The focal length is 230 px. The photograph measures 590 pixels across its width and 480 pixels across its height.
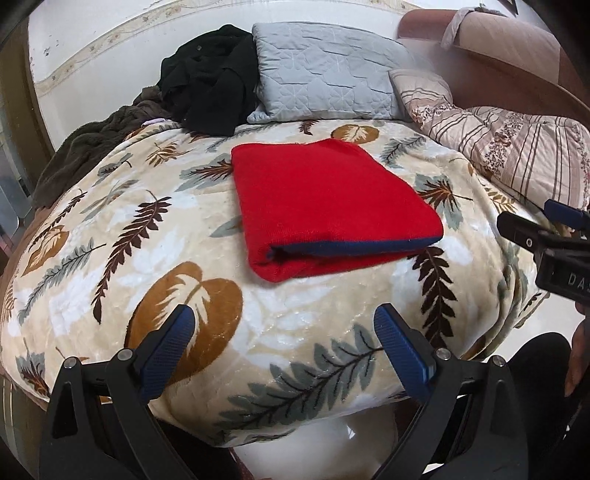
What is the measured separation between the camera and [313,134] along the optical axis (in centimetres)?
48.7

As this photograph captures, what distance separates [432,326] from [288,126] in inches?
21.26

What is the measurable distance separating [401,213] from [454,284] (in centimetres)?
10.3

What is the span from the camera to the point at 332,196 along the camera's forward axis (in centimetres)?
21.0

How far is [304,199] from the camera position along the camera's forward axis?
0.204 metres

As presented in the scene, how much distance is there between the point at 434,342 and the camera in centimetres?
16.9

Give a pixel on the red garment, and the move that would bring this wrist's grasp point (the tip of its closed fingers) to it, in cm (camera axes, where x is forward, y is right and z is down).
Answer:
(324, 199), offset (7.6, 3.8, -7.4)

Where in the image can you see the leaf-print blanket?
(148, 236)

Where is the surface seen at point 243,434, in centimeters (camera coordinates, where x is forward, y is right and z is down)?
(14.8, -3.6, 17.5)

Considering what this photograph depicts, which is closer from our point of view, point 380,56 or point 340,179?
point 340,179

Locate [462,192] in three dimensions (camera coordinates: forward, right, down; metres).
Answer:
(0.289, 0.302, -0.081)

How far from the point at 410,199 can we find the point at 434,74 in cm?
72.7

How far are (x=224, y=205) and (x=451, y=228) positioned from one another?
316 millimetres

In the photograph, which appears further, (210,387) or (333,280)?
(333,280)

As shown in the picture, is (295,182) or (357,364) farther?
(295,182)

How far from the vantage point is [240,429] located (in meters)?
0.146

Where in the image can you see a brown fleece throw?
(92, 147)

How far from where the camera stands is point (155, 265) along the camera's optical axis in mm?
233

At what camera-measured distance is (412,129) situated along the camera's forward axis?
1.732 feet

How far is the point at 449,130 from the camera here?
0.411 meters

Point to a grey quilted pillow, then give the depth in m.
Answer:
(324,73), 0.508 m
